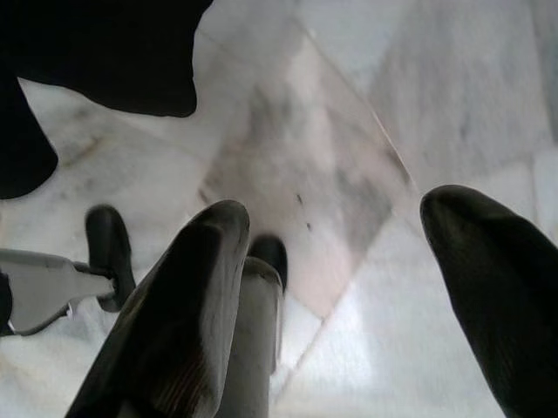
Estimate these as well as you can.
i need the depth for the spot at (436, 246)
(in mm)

92

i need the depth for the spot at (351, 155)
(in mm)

591

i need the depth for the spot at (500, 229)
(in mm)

70

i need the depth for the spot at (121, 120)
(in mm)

599

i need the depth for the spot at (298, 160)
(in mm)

595

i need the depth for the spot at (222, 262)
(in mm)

69

